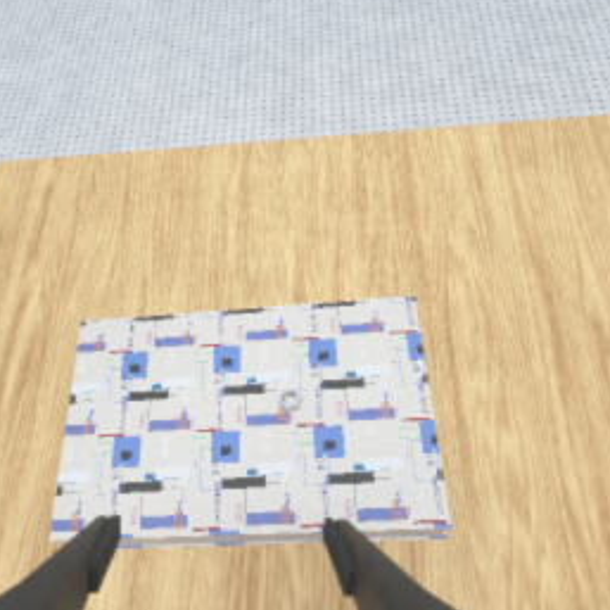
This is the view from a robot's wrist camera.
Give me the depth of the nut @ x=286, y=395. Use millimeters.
414
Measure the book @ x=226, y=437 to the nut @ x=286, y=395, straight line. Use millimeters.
45
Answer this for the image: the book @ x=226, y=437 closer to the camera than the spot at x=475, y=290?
yes
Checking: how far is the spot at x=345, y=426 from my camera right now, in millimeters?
403
